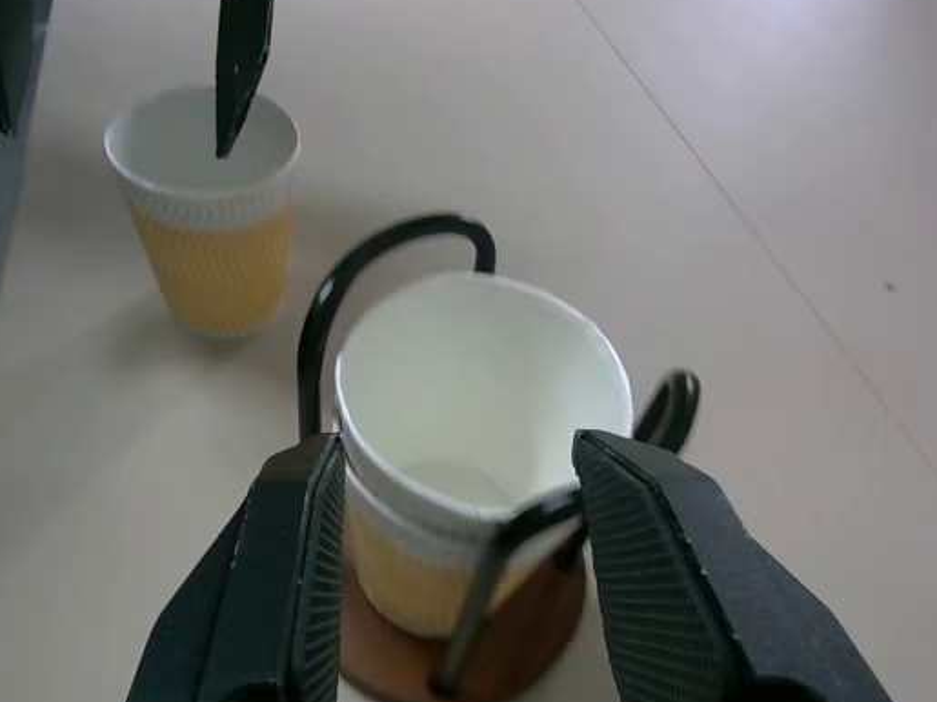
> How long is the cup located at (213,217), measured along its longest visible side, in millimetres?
99 millimeters
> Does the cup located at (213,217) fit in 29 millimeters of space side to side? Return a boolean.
False
